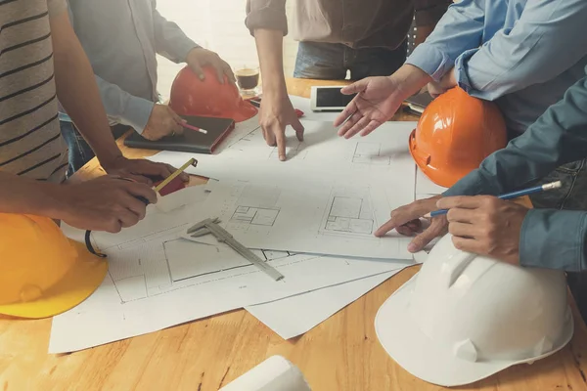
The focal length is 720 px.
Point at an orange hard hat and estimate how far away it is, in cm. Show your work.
Position in the image: (456, 136)
Endpoints: (420, 167), (494, 104)
Span in pixels = sqrt((494 - 420)^2 + (167 - 104)^2) = 97 px
True span ≈ 19.4 cm
Distance = focal length * true span / span in pixels = 720 * 19.4 / 97 = 144.0 cm
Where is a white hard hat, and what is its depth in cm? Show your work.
Position in the image: (473, 317)
Endpoints: (375, 326), (566, 307)
Span in pixels = sqrt((566 - 375)^2 + (326 - 307)^2) = 192 px
True span ≈ 27.8 cm
Distance = focal length * true span / span in pixels = 720 * 27.8 / 192 = 104.2 cm
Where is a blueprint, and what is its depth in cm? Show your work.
Position in the image: (187, 279)
Endpoints: (55, 317), (404, 264)
Span in pixels = sqrt((404 - 55)^2 + (317 - 264)^2) = 353 px
True span ≈ 57.9 cm
Distance = focal length * true span / span in pixels = 720 * 57.9 / 353 = 118.1 cm
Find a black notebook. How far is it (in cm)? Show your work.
Position in the image: (188, 137)
Endpoints: (126, 146), (234, 127)
Span in pixels = sqrt((234 - 126)^2 + (146 - 127)^2) = 110 px
True span ≈ 24.7 cm
Distance = focal length * true span / span in pixels = 720 * 24.7 / 110 = 161.7 cm
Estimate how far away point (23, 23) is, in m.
1.254
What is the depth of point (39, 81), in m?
1.310
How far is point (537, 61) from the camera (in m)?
1.316
